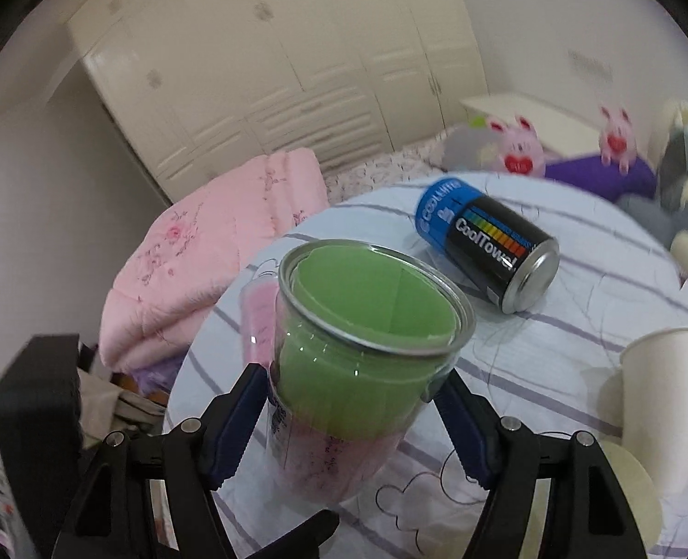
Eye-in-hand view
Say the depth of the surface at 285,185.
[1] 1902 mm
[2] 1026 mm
[2]
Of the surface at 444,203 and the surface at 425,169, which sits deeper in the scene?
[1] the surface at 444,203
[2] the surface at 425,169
[2]
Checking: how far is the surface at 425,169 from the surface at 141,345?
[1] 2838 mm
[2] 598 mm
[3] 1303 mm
[3]
